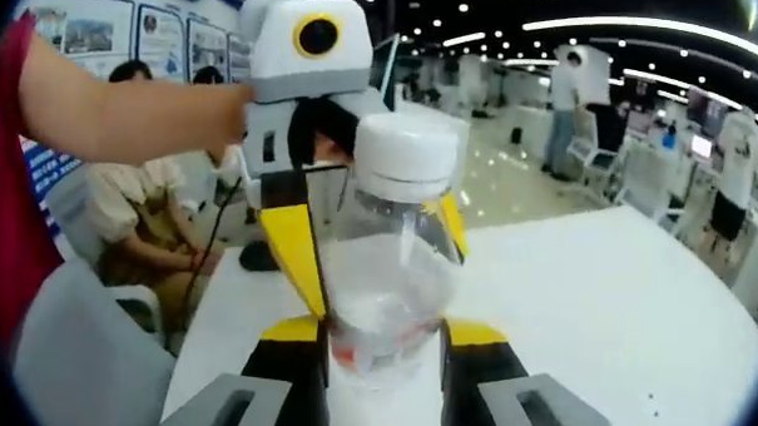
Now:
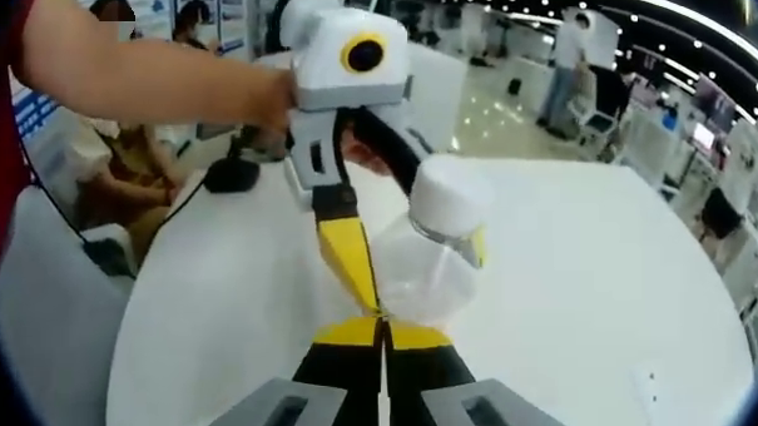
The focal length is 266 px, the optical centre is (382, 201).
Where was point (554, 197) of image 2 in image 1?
[555, 253]
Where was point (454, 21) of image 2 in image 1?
[453, 76]
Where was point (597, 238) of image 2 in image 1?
[595, 285]
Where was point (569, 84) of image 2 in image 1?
[569, 127]
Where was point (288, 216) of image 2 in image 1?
hidden
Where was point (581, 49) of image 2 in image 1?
[575, 89]
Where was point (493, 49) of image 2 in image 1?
[492, 99]
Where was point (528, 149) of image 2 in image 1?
[534, 197]
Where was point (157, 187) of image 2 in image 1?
[182, 253]
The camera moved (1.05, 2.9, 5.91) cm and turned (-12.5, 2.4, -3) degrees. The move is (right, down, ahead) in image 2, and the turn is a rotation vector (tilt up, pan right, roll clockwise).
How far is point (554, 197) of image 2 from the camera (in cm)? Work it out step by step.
Match in image 1: (555, 253)
Lens distortion: too large to triangulate
Estimated depth ≈ 40.3 cm
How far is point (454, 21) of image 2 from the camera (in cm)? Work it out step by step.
Match in image 1: (453, 76)
Lens distortion: too large to triangulate
Estimated depth ≈ 421.3 cm
